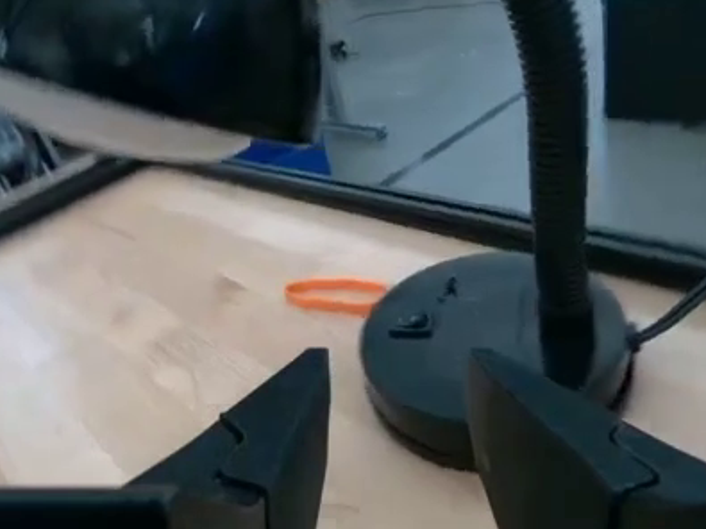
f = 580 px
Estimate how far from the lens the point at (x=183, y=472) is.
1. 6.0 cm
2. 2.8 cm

1

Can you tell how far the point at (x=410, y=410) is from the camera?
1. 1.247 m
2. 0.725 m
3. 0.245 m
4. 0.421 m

3

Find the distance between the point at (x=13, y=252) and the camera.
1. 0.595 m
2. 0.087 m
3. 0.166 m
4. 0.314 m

1

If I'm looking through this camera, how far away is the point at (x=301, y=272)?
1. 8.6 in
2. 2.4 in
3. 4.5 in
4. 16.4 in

4

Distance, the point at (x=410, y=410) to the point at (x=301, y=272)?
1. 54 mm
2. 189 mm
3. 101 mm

2

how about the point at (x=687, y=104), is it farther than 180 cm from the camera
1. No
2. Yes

2

